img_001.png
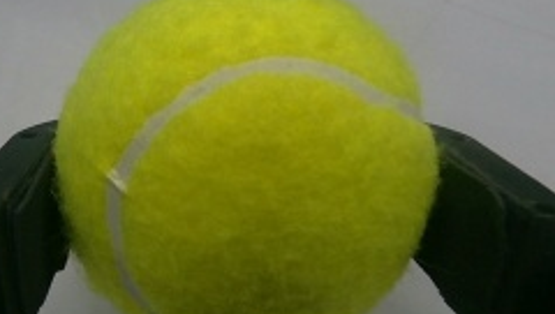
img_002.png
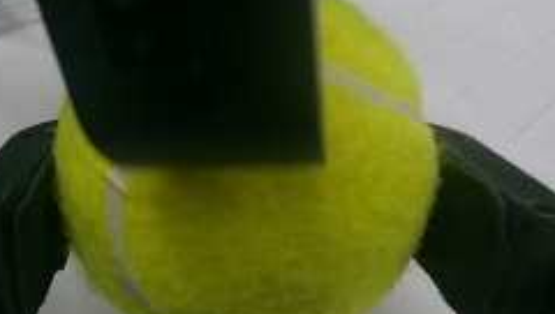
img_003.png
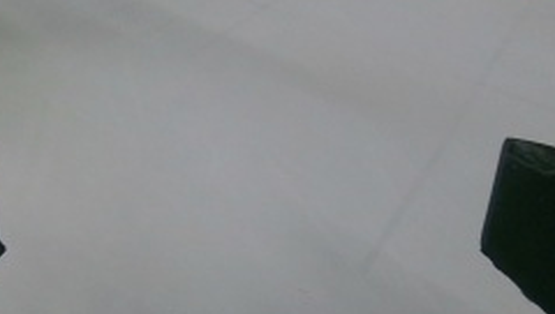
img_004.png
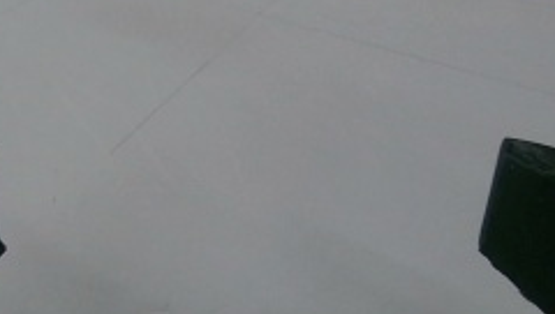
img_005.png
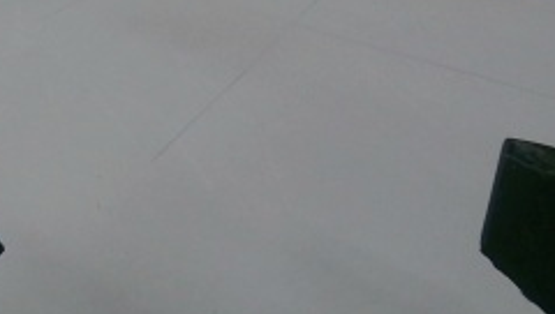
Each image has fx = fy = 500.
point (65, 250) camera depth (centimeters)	15.2
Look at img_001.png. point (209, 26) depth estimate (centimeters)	6.0
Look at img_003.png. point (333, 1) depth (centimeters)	30.5
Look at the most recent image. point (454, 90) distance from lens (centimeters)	25.0
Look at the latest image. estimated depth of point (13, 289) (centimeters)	13.9
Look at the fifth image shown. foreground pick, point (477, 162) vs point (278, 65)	point (477, 162)
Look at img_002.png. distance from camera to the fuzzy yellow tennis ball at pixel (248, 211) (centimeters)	5.5
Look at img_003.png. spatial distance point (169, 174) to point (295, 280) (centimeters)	5.9
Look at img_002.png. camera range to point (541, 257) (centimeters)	6.7
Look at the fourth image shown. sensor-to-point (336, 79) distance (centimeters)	23.9
